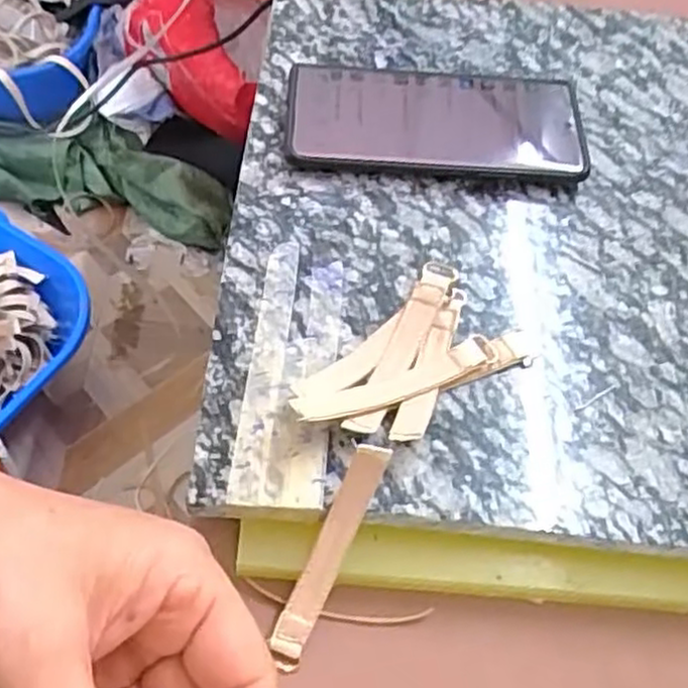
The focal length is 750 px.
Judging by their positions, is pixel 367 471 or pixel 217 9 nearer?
pixel 367 471

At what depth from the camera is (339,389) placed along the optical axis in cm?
32.2

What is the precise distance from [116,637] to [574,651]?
20.3 cm

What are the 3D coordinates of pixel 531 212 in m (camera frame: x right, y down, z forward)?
(0.097, -0.069, 0.391)

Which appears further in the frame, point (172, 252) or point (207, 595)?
point (172, 252)

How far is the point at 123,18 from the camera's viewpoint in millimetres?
1209

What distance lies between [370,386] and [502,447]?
0.063 meters

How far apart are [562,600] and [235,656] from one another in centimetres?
16.9

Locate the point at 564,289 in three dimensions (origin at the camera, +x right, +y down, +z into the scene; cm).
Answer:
(10.8, -2.7, 37.0)

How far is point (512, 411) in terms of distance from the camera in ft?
1.100

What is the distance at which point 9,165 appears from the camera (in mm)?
1244

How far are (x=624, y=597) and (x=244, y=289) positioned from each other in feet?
0.700

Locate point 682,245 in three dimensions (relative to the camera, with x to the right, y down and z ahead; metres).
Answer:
(0.175, -0.051, 0.392)

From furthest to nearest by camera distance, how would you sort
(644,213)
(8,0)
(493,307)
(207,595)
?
(8,0) → (644,213) → (493,307) → (207,595)

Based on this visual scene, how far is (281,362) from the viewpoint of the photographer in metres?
0.335

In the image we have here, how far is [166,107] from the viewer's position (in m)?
1.215

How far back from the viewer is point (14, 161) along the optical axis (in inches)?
48.93

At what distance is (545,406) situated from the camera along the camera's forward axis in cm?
33.8

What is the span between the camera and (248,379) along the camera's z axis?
33.0cm

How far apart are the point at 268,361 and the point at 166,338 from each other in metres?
0.876

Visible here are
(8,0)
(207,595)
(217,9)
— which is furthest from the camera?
(8,0)

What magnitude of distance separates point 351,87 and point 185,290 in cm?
85.2

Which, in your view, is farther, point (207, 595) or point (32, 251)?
point (32, 251)
